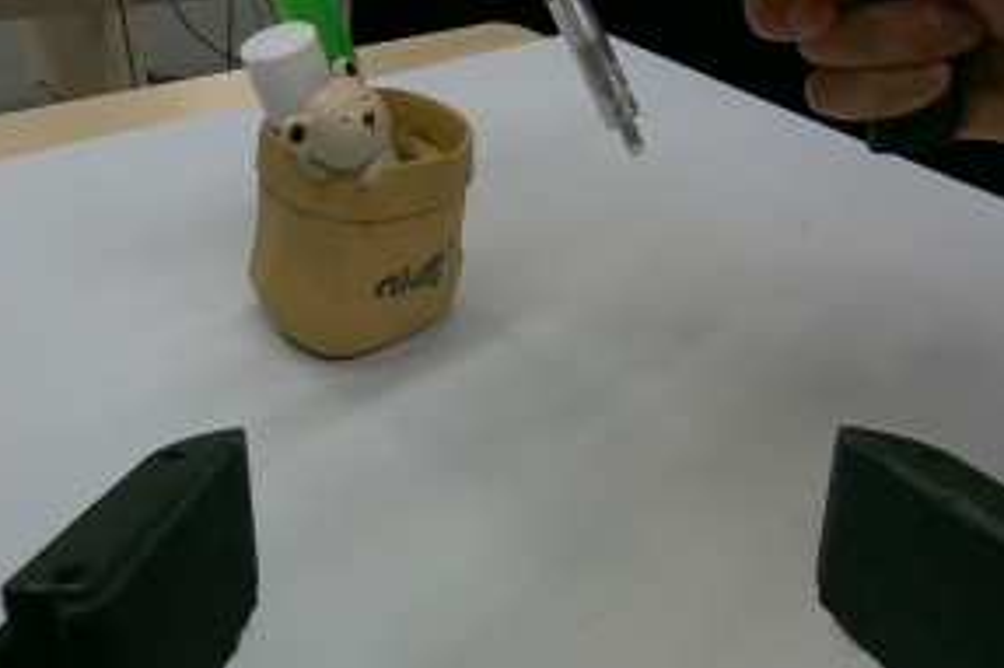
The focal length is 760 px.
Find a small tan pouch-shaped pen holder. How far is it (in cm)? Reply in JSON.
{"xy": [358, 250], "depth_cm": 26.2}
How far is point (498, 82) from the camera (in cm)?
53.3
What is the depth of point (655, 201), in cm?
43.0
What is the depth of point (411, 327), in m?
0.300
